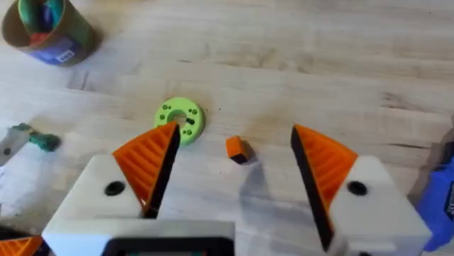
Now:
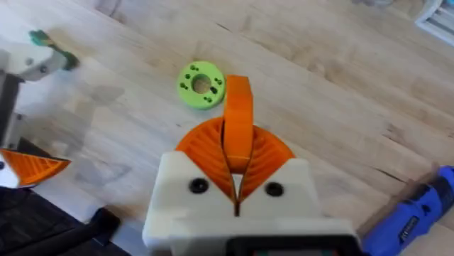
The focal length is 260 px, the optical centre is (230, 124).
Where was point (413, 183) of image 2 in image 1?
[439, 145]
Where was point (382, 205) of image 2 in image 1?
[415, 182]
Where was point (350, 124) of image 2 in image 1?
[343, 107]
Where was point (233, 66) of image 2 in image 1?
[204, 93]
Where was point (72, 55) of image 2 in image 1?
[53, 135]
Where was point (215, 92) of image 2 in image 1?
[192, 123]
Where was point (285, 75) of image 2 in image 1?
[258, 83]
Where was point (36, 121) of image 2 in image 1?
[31, 210]
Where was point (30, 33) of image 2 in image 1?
[11, 128]
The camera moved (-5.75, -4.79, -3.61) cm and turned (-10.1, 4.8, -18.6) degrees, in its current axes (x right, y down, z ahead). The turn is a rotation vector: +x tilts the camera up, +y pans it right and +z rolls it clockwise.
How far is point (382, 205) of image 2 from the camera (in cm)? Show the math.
Match in image 1: (415, 182)
Lens distortion: small
With the camera's turn undone = (415, 182) rotated by (10.1, -4.8, 18.6) degrees = (360, 182)
Parallax in y = 182 - 205 = -23 px
Pixels from centre = 182 - 124 = 58 px
Depth = (focal length * move down - pixels from centre * move ahead) / parallax = (260 * (-4.79) - 58 * (-3.61)) / (-23) = (-1245.4 - (-209.38)) / (-23) = -1036.02 / (-23) = 45.0 cm
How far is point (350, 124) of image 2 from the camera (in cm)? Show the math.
Match in image 1: (343, 107)
Lens distortion: small
With the camera's turn undone = (343, 107) rotated by (10.1, -4.8, 18.6) degrees = (327, 95)
Parallax in y = 95 - 124 = -29 px
Pixels from centre = 95 - 124 = -29 px
Depth = (focal length * move down - pixels from centre * move ahead) / parallax = (260 * (-4.79) - (-29) * (-3.61)) / (-29) = (-1245.4 - 104.69) / (-29) = -1350.09 / (-29) = 46.6 cm
